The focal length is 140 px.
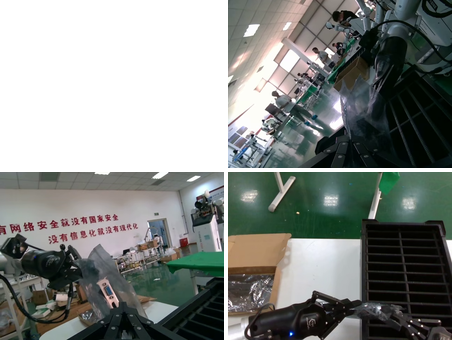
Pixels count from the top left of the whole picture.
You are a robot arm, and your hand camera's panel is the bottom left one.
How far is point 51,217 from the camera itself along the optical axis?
189.98 inches

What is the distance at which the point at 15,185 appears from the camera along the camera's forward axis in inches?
165.42

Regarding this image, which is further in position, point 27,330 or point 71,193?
point 71,193

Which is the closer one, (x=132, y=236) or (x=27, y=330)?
(x=27, y=330)

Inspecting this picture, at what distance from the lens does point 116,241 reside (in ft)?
19.292

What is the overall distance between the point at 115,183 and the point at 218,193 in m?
4.481

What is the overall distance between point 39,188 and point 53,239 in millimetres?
1786

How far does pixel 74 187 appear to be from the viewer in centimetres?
505.0

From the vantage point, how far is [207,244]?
267.8 centimetres

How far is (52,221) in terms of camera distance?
4.833 metres

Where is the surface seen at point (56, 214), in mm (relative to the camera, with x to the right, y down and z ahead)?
(-2024, -1524, 4911)

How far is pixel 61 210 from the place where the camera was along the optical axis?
497.8cm

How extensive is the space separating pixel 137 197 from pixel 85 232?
10.195 ft

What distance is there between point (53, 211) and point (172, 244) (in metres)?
5.820

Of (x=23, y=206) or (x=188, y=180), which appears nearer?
(x=23, y=206)

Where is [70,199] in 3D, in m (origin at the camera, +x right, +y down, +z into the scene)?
(-1.586, -2.155, 5.122)

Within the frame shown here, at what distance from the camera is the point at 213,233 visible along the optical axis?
8.574 feet
